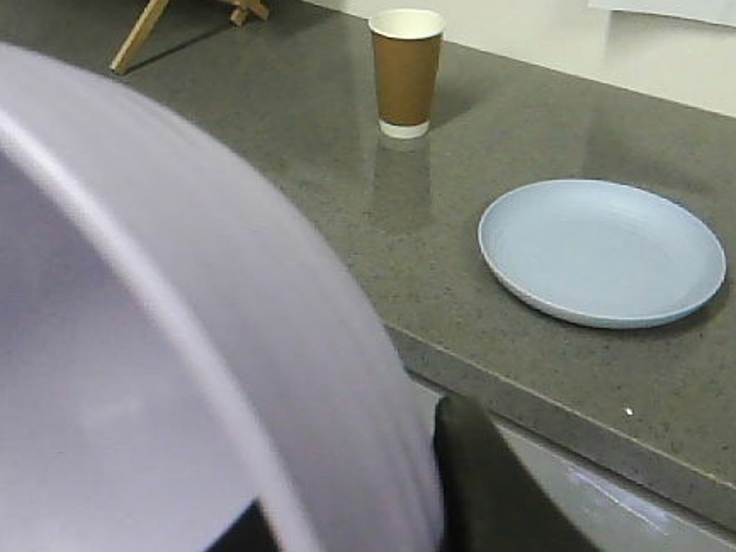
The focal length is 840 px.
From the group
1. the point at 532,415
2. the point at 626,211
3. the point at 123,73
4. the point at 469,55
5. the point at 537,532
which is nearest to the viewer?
the point at 537,532

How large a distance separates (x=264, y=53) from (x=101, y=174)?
1163 mm

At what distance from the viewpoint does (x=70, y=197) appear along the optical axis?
69 millimetres

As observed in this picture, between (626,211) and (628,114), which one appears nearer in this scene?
(626,211)

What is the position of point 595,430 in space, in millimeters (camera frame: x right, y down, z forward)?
(170, 115, 629)

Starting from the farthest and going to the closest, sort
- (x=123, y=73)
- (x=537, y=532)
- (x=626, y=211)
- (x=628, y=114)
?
(x=123, y=73), (x=628, y=114), (x=626, y=211), (x=537, y=532)

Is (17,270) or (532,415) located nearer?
(17,270)

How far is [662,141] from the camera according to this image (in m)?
0.982

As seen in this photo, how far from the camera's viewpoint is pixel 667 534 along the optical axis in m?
0.646

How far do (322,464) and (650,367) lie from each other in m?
0.641

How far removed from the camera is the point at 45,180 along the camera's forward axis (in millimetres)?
70

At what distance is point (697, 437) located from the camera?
613 millimetres

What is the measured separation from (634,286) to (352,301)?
68.8 centimetres

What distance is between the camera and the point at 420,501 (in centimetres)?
8.9

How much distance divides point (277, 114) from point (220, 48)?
232 mm

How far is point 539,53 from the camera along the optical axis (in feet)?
3.803

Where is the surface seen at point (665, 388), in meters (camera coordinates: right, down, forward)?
(0.230, 0.087, 0.652)

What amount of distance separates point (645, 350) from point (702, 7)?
0.515 meters

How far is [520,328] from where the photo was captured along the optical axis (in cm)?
70.8

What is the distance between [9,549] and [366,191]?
0.739m

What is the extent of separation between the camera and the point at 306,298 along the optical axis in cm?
8.6

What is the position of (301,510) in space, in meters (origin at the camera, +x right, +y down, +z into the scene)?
(-0.005, 0.019, 0.070)
